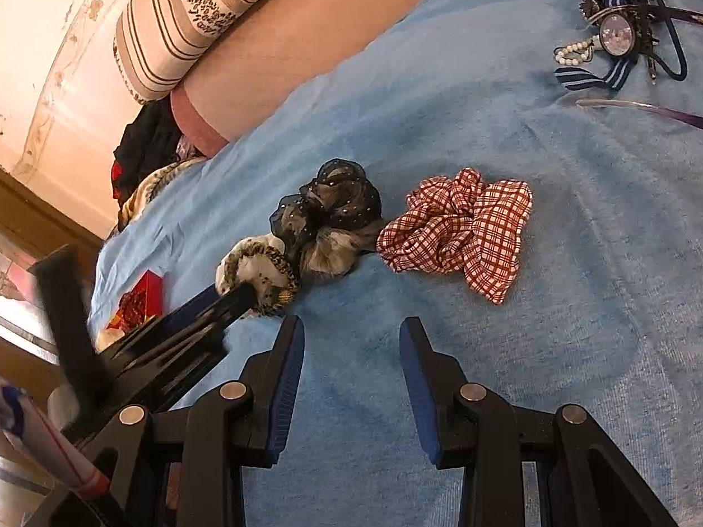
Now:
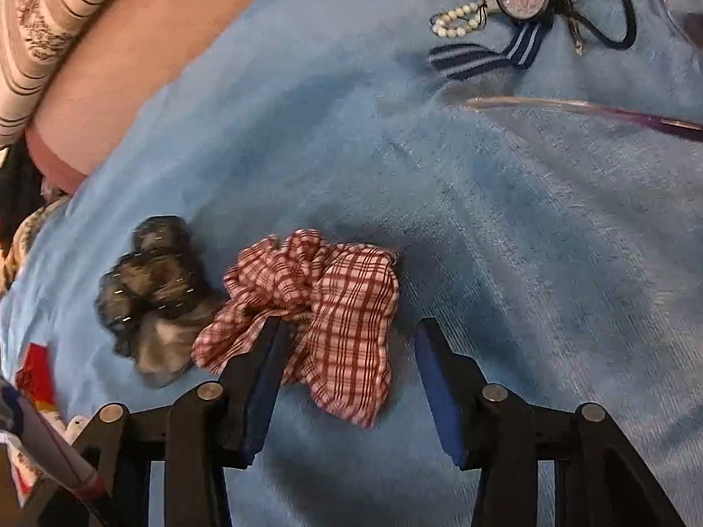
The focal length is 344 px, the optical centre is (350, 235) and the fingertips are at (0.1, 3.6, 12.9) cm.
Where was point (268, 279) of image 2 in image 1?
[443, 195]
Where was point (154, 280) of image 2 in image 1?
[341, 199]
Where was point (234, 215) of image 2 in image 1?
[400, 170]
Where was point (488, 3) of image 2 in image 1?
[594, 42]
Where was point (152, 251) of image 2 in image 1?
[342, 176]
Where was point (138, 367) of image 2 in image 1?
[303, 269]
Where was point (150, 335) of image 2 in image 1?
[324, 242]
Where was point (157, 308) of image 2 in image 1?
[335, 221]
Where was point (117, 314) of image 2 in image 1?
[293, 226]
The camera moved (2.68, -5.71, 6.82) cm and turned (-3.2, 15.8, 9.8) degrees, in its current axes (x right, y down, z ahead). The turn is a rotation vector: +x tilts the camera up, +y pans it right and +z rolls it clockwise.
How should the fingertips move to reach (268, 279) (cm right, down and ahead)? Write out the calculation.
In image 1: (443, 195)
Lens distortion: small
With the camera's turn undone = (443, 195) rotated by (3.2, -15.8, -9.8) degrees = (337, 170)
Shift in y = 170 - 279 = -109 px
Pixels from centre = 170 - 235 = -65 px
Depth = (focal length × move down - pixels from centre × move ahead) / shift = (344 × (-5.71) - (-65) × 6.82) / (-109) = (-1964.24 - (-443.3)) / (-109) = -1520.94 / (-109) = 14.0 cm
Right of the camera = (x - centre x) × depth / focal length = (268 - 350) × 14.0 / 344 = -3.3 cm
Down from the camera = (y - centre y) × depth / focal length = (279 - 235) × 14.0 / 344 = 1.8 cm
From the fingertips = (right, down, depth) - fingertips = (-3.3, 1.8, 14.0) - (0.1, 3.6, 12.9) = (-3.4, -1.8, 1.1) cm
Would the fingertips close on that exact spot? maybe
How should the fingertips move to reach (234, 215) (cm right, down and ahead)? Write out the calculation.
In image 1: (400, 170)
Lens distortion: small
With the camera's turn undone = (400, 170) rotated by (3.2, -15.8, -9.8) degrees = (291, 150)
Shift in y = 150 - 215 = -65 px
Pixels from centre = 150 - 235 = -85 px
Depth = (focal length × move down - pixels from centre × move ahead) / shift = (344 × (-5.71) - (-85) × 6.82) / (-65) = (-1964.24 - (-579.7)) / (-65) = -1384.54 / (-65) = 21.3 cm
Right of the camera ≈ -7.4 cm
Down from the camera ≈ -1.3 cm
From the fingertips = (right, down, depth) - fingertips = (-7.4, -1.3, 21.3) - (0.1, 3.6, 12.9) = (-7.5, -4.9, 8.4) cm
Would the fingertips close on that exact spot? no
